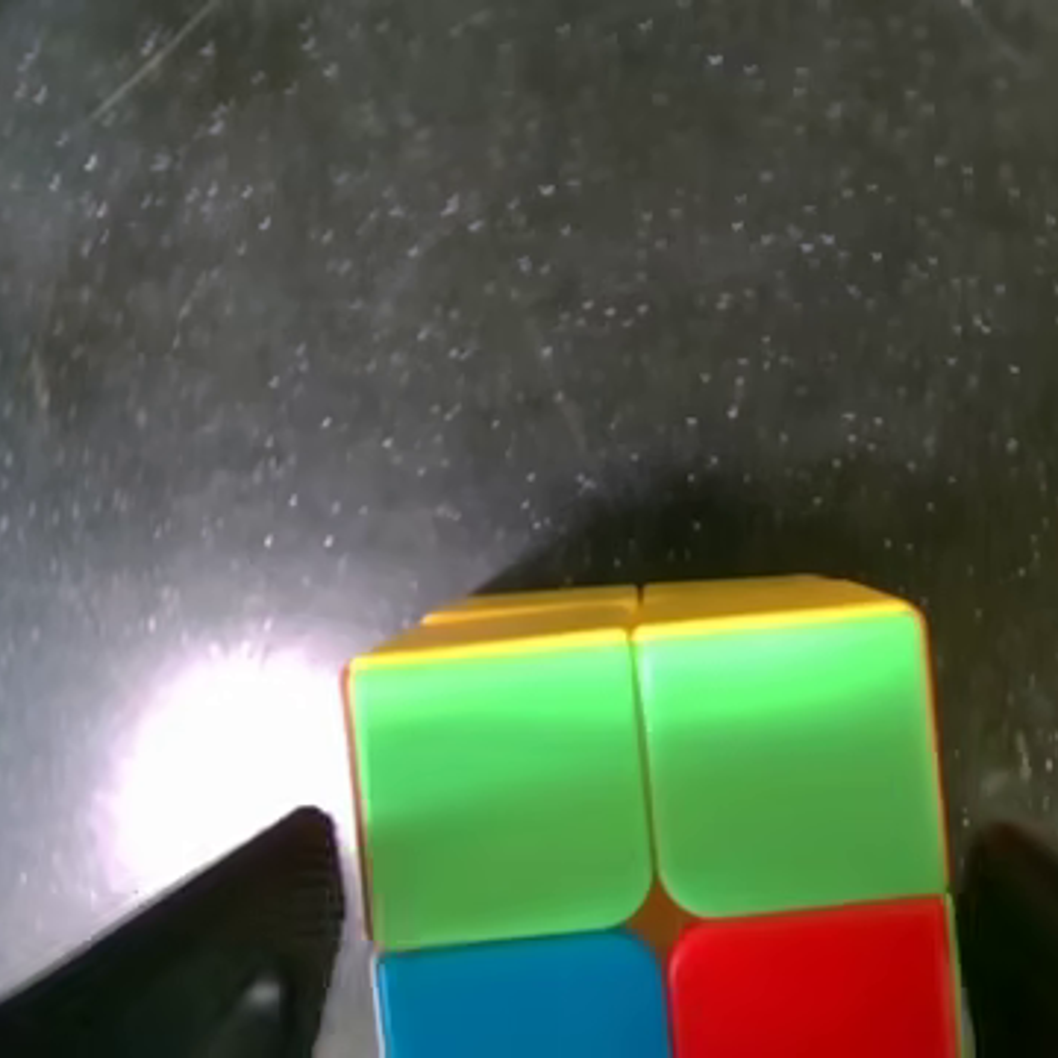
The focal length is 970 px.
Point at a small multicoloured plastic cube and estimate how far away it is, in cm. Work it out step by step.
Pixel: (650, 789)
Opposite edges: (359, 846), (940, 812)
Span in the image = sqrt((940 - 359)**2 + (846 - 812)**2) = 582 px
Real span ~ 4.8 cm
Depth = focal length * real span / span in the image = 970 * 4.8 / 582 = 8.0 cm
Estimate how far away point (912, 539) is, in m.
0.129
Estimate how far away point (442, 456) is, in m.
0.128
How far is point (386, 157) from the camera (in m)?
0.128
